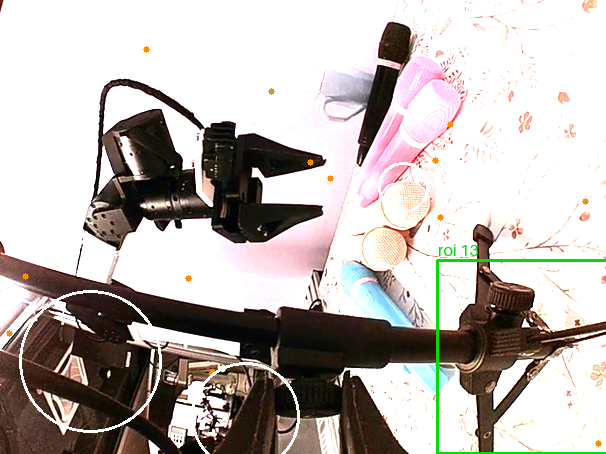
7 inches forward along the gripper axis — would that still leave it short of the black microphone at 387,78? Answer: Yes
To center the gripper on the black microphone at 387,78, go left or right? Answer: right
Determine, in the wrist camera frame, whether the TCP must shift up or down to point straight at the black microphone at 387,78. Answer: up
